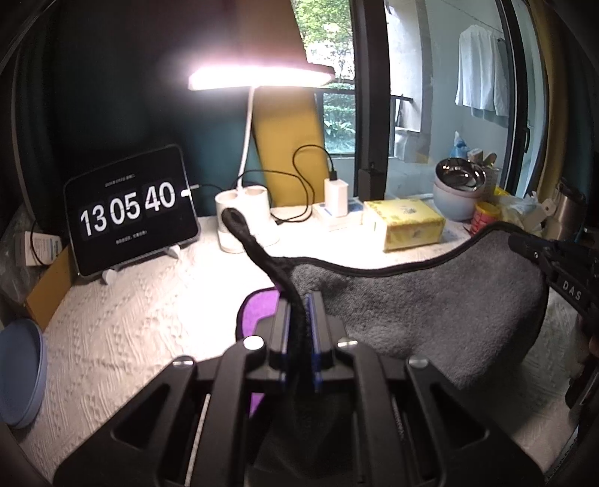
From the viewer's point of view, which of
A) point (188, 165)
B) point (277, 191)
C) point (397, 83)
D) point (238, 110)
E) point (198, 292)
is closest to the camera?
point (198, 292)

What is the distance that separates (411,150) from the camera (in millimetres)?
1959

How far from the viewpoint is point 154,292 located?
0.273 metres

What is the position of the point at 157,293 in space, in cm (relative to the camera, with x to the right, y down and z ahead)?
(-19.7, 7.1, 27.3)

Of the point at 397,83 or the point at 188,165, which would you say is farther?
the point at 397,83

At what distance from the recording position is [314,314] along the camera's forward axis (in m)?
0.098

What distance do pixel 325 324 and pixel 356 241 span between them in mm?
299

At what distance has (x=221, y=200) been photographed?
0.365 meters

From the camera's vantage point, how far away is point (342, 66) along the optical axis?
1.956 m

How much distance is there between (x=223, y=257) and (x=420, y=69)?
2438 mm

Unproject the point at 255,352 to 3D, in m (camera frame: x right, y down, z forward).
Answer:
(-0.015, 0.039, 0.074)

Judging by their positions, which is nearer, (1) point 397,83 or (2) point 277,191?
(2) point 277,191

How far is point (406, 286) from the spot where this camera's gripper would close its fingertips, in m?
0.081

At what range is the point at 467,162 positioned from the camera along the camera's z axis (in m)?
0.389

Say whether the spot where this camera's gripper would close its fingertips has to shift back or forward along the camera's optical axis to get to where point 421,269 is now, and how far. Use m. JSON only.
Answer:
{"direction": "forward", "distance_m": 0.034}

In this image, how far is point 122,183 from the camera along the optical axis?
303mm

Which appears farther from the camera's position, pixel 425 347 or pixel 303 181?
pixel 303 181

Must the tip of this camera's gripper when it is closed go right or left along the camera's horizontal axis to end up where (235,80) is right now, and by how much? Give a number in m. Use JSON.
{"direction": "left", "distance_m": 0.064}

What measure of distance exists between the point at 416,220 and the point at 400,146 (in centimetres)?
211.1

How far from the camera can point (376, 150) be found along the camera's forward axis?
20.95 inches

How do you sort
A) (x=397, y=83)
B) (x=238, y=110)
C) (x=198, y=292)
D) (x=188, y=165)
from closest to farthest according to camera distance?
(x=198, y=292)
(x=238, y=110)
(x=188, y=165)
(x=397, y=83)

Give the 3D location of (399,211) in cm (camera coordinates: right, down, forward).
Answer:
(16.5, -5.0, 34.7)

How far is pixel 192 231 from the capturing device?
0.369m

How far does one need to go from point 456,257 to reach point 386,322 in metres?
0.107

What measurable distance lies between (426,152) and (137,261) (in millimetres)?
2480

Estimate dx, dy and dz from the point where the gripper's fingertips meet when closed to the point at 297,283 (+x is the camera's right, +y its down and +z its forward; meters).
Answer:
(0.000, -0.009, 0.012)

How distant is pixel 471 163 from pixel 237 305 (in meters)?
0.538
